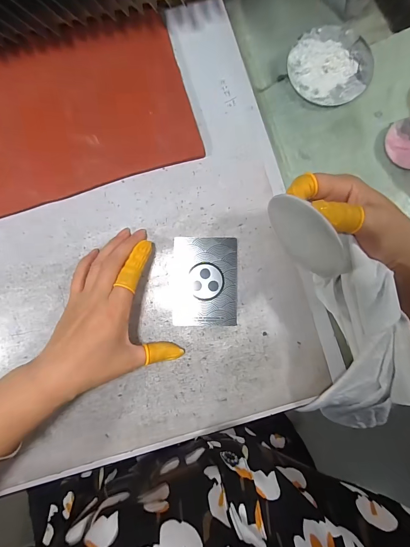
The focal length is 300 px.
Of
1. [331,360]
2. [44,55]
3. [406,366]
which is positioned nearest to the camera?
[406,366]

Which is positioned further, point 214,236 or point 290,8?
point 290,8

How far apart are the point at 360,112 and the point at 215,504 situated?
361mm

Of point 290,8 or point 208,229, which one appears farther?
point 290,8

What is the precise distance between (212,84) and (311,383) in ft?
1.038

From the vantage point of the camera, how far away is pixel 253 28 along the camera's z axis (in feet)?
1.073

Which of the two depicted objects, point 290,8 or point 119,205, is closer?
point 119,205

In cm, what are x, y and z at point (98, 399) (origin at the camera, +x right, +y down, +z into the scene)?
(-10.6, 12.5, 29.4)

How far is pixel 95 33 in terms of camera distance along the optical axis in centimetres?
31.2

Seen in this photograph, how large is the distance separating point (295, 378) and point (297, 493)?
0.375ft

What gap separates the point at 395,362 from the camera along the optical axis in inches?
9.42

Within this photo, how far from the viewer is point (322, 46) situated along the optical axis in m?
0.308

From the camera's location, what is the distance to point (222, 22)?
1.036ft

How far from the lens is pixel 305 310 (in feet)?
0.948

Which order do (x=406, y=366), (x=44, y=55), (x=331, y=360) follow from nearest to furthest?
1. (x=406, y=366)
2. (x=331, y=360)
3. (x=44, y=55)

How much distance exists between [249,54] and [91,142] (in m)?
0.194

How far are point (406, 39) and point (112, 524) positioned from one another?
1.601ft

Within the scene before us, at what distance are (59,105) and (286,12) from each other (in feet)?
0.887

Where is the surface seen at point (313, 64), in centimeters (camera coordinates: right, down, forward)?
(11.1, -21.5, 30.5)

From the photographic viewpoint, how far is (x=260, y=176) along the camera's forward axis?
298 millimetres

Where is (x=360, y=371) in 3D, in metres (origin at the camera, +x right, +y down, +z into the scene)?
(0.125, 0.078, 0.239)

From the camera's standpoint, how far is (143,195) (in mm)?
304

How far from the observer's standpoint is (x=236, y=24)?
322 millimetres
